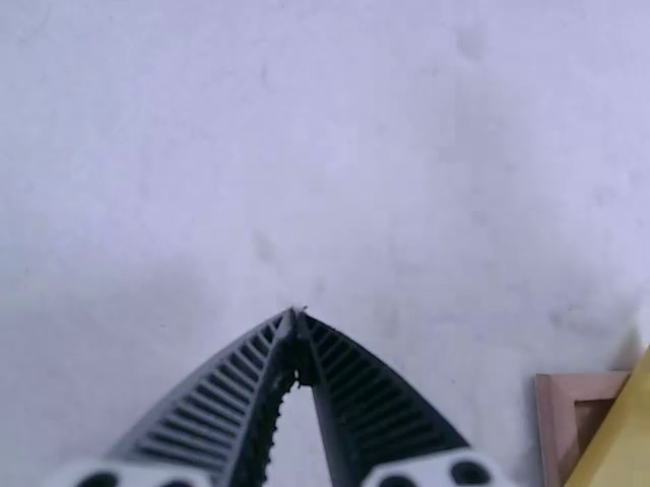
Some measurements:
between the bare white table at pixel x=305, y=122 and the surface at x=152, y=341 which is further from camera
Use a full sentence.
Of the pair the bare white table at pixel x=305, y=122 and the surface at x=152, y=341, the one farther out is the bare white table at pixel x=305, y=122.
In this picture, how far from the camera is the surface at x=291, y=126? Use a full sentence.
The depth at the surface at x=291, y=126 is 17.5 cm.
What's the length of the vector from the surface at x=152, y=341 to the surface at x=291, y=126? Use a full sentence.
A string stretched from the surface at x=152, y=341 to the surface at x=291, y=126 would measure 9.1 cm.
